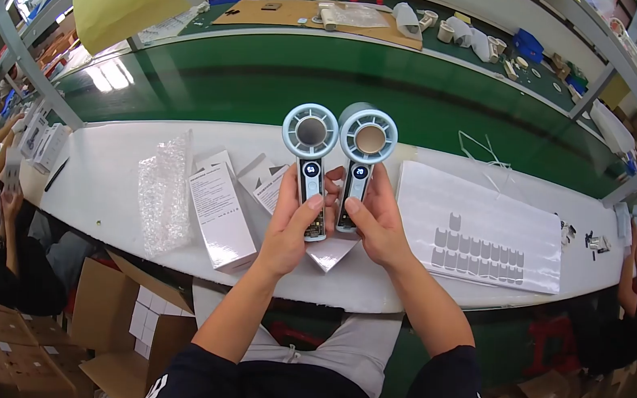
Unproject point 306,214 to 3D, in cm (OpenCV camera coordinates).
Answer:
(-1.2, 1.6, 25.9)

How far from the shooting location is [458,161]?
472mm

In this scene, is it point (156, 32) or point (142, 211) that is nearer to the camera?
point (142, 211)

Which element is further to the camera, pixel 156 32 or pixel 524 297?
pixel 156 32

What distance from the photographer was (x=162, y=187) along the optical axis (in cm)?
38.6

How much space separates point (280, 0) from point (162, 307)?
1341 mm

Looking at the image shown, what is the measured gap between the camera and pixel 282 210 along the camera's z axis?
27.8 cm

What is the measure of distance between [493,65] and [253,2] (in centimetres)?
104.3

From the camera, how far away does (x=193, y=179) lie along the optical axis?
0.365 meters

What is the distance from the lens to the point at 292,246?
0.854 ft

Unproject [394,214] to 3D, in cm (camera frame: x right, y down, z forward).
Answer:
(8.9, 1.9, 28.2)

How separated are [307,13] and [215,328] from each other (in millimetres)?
998

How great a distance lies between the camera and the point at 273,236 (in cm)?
27.0

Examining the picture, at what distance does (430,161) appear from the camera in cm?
46.9

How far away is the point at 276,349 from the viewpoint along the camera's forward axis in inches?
20.20

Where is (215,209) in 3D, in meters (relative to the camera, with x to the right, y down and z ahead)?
(-0.153, 0.016, 0.346)

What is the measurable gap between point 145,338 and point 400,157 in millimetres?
1046

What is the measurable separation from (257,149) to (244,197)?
96 millimetres

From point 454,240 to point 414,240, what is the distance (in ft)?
0.267

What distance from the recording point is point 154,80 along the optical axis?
101.2 cm
